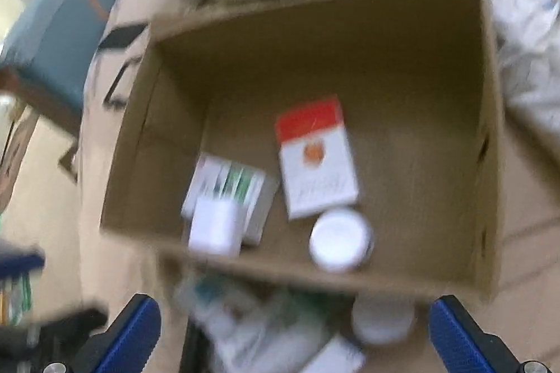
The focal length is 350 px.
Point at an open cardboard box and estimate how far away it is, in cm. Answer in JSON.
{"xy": [130, 157], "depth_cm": 27.6}
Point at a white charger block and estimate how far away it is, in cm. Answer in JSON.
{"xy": [216, 229], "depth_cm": 26.4}
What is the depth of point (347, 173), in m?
0.260
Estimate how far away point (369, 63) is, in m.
0.285
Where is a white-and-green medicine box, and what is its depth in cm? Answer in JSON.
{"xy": [232, 184], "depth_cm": 29.5}
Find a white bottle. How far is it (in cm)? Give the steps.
Pixel: (338, 237)
Endpoints: (309, 239), (371, 239)
Size in the image = 371 − 309 = 62 px
Real size ≈ 4.2 cm
Depth = focal length × real size / size in the image = 350 × 4.2 / 62 = 23.7 cm
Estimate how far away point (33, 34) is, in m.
0.426
